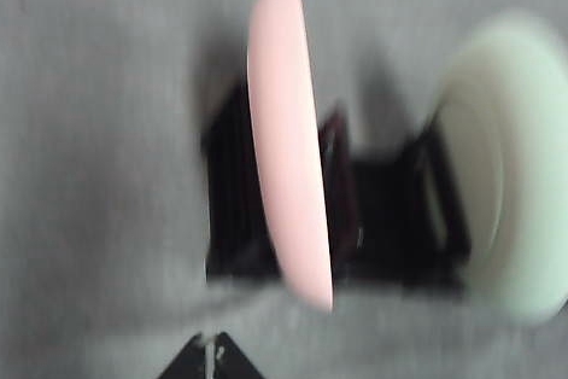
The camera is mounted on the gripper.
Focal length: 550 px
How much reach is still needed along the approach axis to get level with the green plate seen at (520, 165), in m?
0.172 m
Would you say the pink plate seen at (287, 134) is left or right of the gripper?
Right
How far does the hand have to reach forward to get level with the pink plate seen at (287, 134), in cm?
14.1 cm
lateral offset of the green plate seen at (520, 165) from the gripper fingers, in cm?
Right: 16.0 cm
